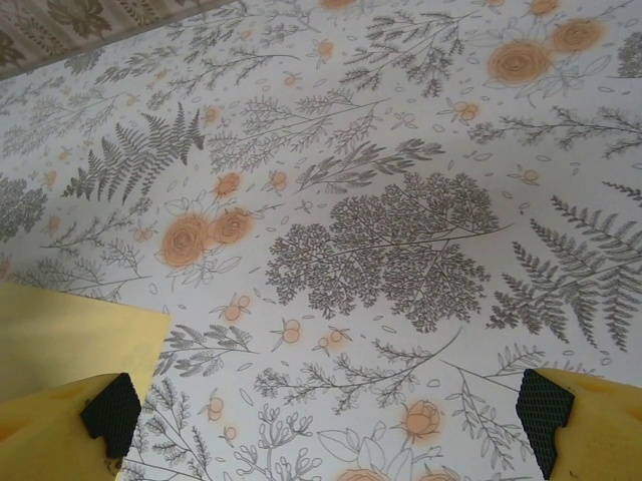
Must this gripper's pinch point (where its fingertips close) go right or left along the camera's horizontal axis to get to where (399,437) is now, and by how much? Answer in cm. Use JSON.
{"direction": "right", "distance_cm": 4.0}

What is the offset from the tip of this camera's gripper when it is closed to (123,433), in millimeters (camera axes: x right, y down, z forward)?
(-47, 9, -4)

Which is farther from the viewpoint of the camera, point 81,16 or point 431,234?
point 81,16

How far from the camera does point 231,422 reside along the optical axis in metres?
0.24

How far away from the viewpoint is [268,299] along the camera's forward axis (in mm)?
269

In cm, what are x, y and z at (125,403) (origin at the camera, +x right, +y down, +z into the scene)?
(-4.6, 3.8, 8.9)

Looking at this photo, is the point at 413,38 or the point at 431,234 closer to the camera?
the point at 431,234

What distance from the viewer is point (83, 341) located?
30.3cm

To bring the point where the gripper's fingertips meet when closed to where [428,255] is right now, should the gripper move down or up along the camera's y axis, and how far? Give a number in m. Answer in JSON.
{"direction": "up", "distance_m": 0.026}

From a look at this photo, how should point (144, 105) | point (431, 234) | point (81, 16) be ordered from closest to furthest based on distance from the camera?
1. point (431, 234)
2. point (144, 105)
3. point (81, 16)

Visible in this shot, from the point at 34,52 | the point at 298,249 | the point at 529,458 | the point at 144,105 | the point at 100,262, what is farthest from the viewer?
the point at 34,52

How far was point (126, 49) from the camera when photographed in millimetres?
436

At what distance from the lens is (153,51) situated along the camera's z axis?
0.42 meters

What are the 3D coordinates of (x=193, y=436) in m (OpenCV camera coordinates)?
(-0.084, 0.126, 0.249)

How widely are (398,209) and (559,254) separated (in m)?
0.10

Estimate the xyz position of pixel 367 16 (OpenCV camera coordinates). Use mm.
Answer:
(38, -197, 342)

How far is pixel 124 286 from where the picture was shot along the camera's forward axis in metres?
0.31

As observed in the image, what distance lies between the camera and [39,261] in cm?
35.1

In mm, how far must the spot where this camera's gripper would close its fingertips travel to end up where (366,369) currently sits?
147

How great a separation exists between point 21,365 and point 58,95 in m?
0.30

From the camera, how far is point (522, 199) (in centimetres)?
24.2

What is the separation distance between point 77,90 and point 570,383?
52.2cm

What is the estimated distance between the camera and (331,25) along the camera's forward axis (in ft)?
1.15

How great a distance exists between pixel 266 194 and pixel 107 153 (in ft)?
0.62

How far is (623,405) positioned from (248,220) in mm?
258

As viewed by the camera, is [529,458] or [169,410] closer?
[529,458]

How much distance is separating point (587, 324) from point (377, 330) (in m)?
0.11
